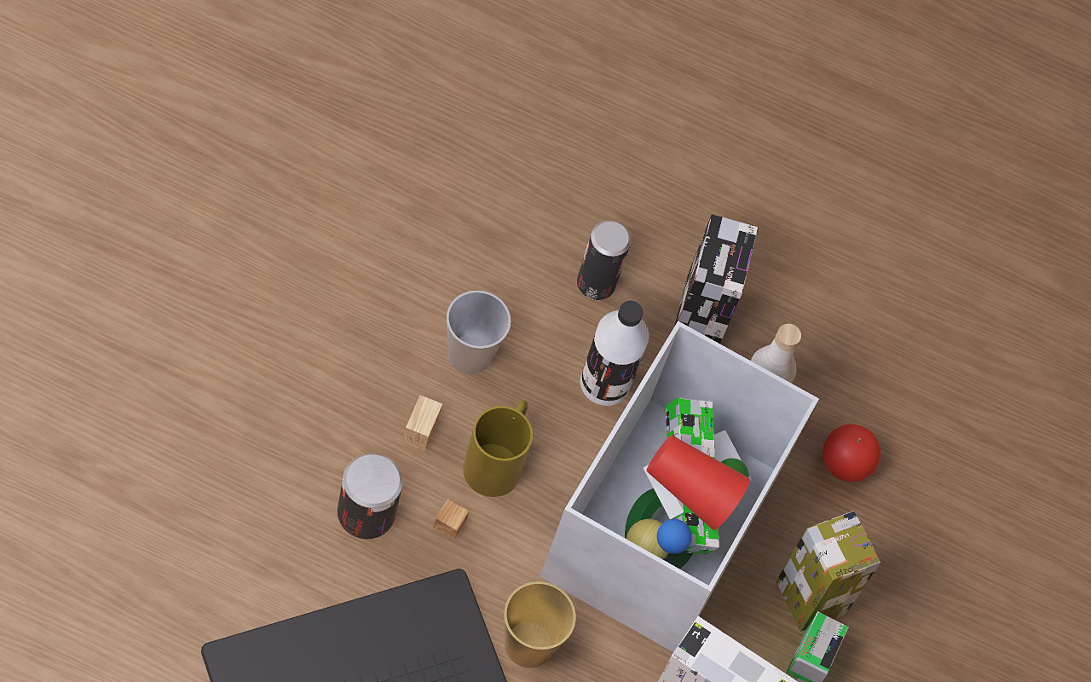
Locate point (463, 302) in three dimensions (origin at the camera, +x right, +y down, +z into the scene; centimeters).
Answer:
(-10.6, -5.0, 350.1)

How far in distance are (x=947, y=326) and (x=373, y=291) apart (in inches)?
30.77

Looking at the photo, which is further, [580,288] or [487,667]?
[580,288]

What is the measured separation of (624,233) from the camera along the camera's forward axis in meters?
3.53

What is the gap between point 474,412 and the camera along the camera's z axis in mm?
3531

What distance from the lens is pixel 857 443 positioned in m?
3.51

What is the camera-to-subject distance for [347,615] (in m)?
3.37

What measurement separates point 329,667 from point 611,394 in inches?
20.53

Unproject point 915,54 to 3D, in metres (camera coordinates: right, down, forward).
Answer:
(0.530, -0.409, 3.879)

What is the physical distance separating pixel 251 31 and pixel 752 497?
94.9 cm

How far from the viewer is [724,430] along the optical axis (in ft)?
11.35

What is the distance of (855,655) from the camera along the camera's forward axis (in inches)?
135.89

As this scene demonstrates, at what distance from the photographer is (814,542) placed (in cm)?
331.6

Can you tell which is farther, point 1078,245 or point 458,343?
point 1078,245

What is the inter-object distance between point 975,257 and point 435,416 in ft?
2.66

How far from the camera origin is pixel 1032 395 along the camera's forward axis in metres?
3.66
